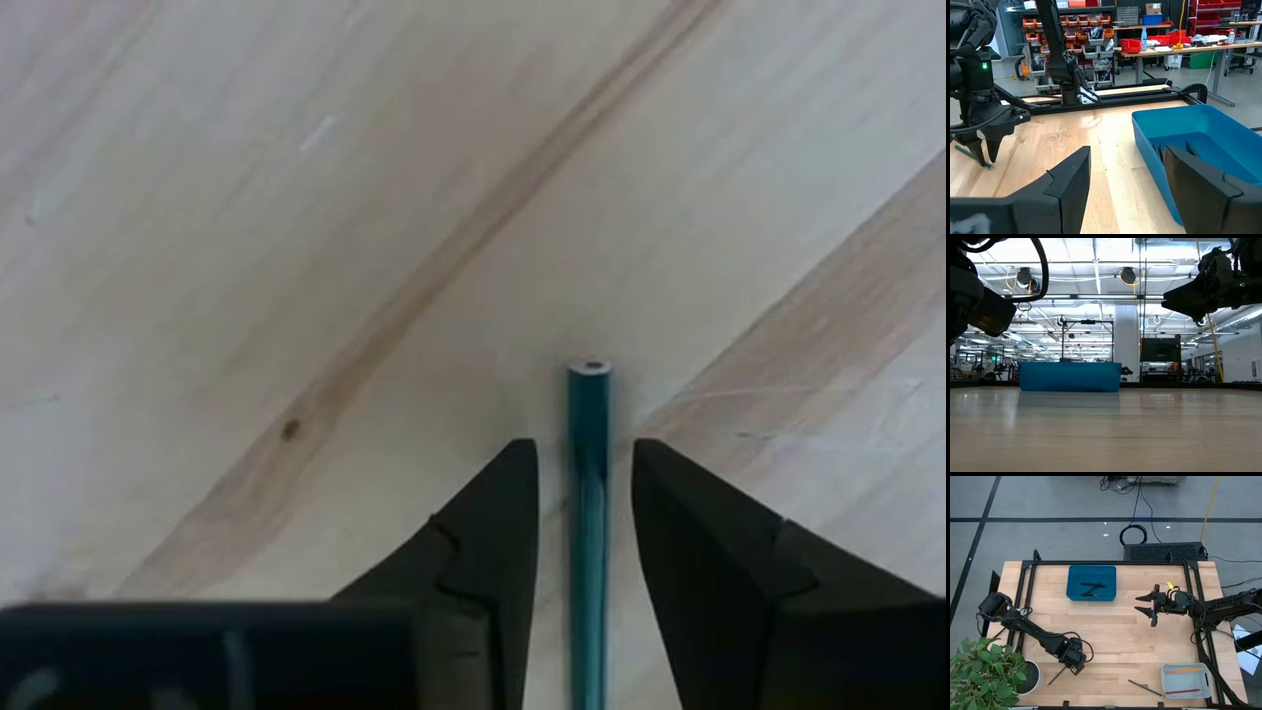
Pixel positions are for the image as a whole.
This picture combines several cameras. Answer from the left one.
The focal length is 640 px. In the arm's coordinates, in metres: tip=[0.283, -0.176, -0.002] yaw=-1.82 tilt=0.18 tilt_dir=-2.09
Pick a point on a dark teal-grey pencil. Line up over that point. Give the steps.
Dark teal-grey pencil: pixel (587, 427)
Spot straight below the gripper: (577, 446)
Gap right in the image ≈ 0.001 m
Gap up in the image ≈ 0.004 m
Image right, in the arm's axes = (cos(yaw), sin(yaw)) = (cos(-1.82), sin(-1.82)) = (-0.247, -0.969)
Image up, in the arm's axes = (-sin(yaw), cos(yaw)) = (0.969, -0.247)
Move = gap right × image right + gap up × image up = 0.001 × (-0.247, -0.969) + 0.004 × (0.969, -0.247) = (0.004, -0.002) m
Target = tip + move = (0.283, -0.176) + (0.004, -0.002) = (0.287, -0.178) m
Distance to move = √(0.004² + (-0.002)²) = 0.004 m
Lined up before moving (within 0.02 m)? 0.004 < 0.02, so yes
